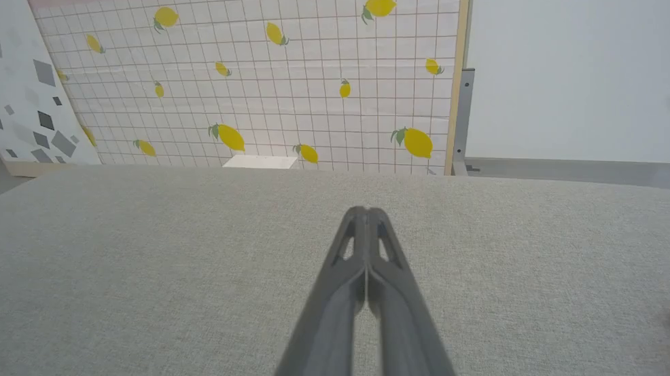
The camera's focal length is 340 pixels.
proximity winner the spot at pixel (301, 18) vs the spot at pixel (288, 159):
The spot at pixel (301, 18).
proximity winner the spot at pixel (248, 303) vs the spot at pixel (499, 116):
The spot at pixel (248, 303).
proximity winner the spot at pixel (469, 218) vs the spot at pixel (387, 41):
The spot at pixel (469, 218).
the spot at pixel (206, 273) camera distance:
32.5 centimeters.
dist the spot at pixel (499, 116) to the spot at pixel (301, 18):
66.9 centimeters.
